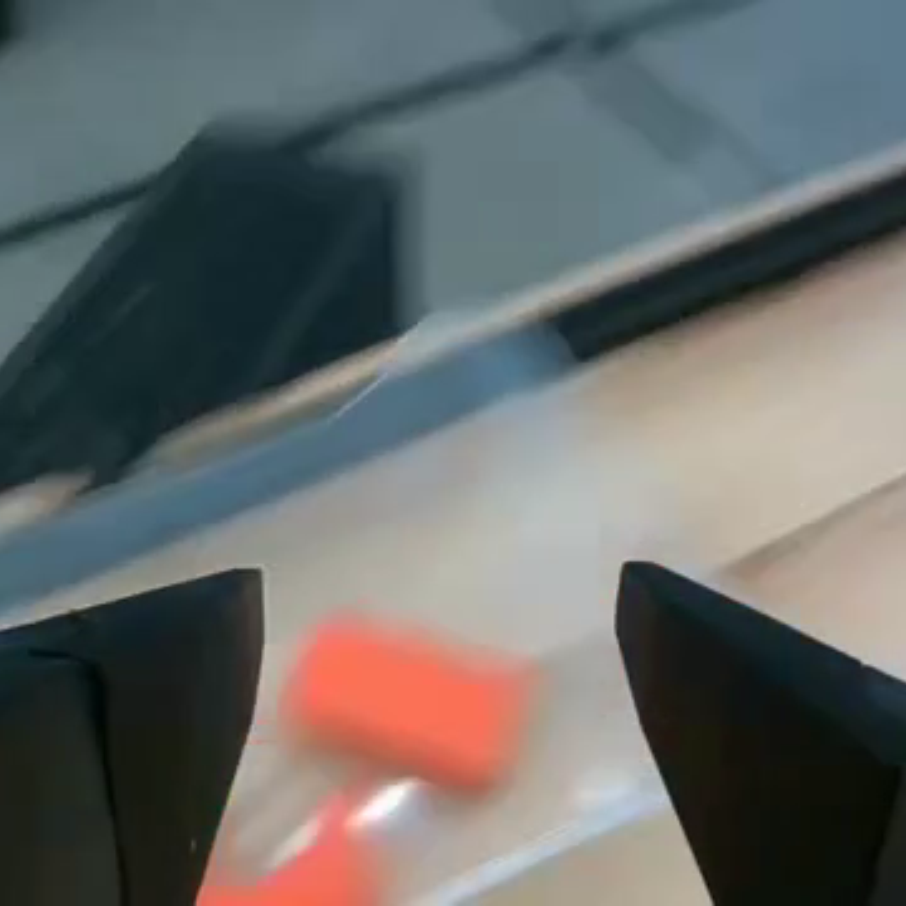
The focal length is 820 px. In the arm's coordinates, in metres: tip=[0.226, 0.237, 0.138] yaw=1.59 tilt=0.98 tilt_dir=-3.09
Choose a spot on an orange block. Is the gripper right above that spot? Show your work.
Orange block: pixel (408, 700)
Spot straight below the gripper: (424, 834)
Gap right in the picture ~ -0.003 m
Gap up in the picture ~ 0.027 m
Picture right, in the arm's axes = (cos(yaw), sin(yaw)) = (cos(1.59), sin(1.59)) = (-0.019, 1.000)
Picture up, in the arm's axes = (-sin(yaw), cos(yaw)) = (-1.000, -0.019)
Move = gap right * picture right + gap up * picture up = -0.003 * (-0.019, 1.000) + 0.027 * (-1.000, -0.019) = (-0.027, -0.004) m
New position = tip + move = (0.226, 0.237) + (-0.027, -0.004) = (0.199, 0.233) m
Distance to move = sqrt((-0.027)**2 + (-0.004)**2) = 0.027 m
Lined up (within 0.02 m)? 0.027 >= 0.02, so no
